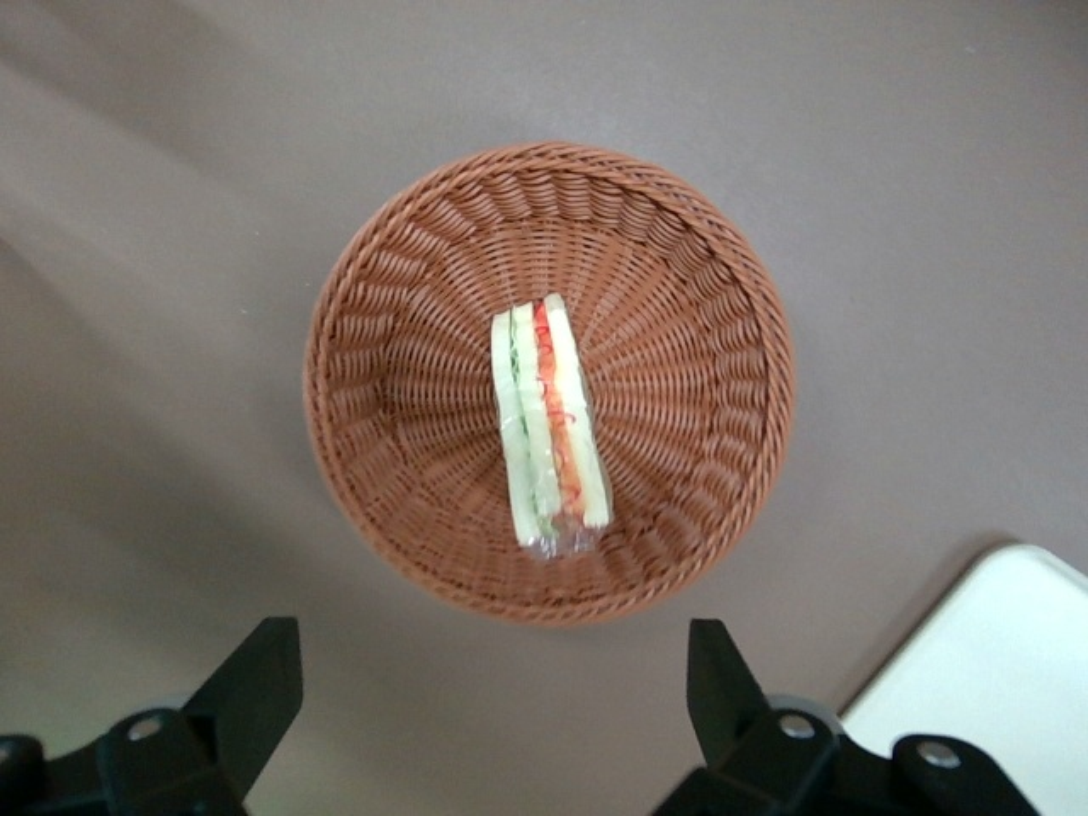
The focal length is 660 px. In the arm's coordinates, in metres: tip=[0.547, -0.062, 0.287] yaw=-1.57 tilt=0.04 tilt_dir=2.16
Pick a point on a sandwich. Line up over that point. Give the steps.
Sandwich: pixel (548, 434)
Going straight down, the gripper lands at: (536, 448)
Gap right in the picture ≈ 0.006 m
Gap up in the picture ≈ 0.006 m
Picture right, in the arm's axes = (cos(yaw), sin(yaw)) = (cos(-1.57), sin(-1.57)) = (0.001, -1.000)
Picture up, in the arm's axes = (-sin(yaw), cos(yaw)) = (1.000, 0.001)
Move = gap right × picture right + gap up × picture up = 0.006 × (0.001, -1.000) + 0.006 × (1.000, 0.001) = (0.006, -0.006) m
New position = tip + move = (0.547, -0.062) + (0.006, -0.006) = (0.553, -0.068) m
Distance to move = √(0.006² + (-0.006)²) = 0.008 m
Already lined up (within 0.02 m)? 0.008 < 0.02, so yes
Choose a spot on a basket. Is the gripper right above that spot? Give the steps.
Basket: pixel (408, 306)
Going straight down, the gripper lands at: (536, 448)
Gap right in the picture ≈ -0.087 m
Gap up in the picture ≈ 0.072 m
Picture right, in the arm's axes = (cos(yaw), sin(yaw)) = (cos(-1.57), sin(-1.57)) = (0.001, -1.000)
Picture up, in the arm's axes = (-sin(yaw), cos(yaw)) = (1.000, 0.001)
Move = gap right × picture right + gap up × picture up = -0.087 × (0.001, -1.000) + 0.072 × (1.000, 0.001) = (0.072, 0.087) m
New position = tip + move = (0.547, -0.062) + (0.072, 0.087) = (0.619, 0.025) m
Distance to move = √(0.072² + 0.087²) = 0.113 m
Lined up (within 0.02 m)? 0.113 ≥ 0.02, so no
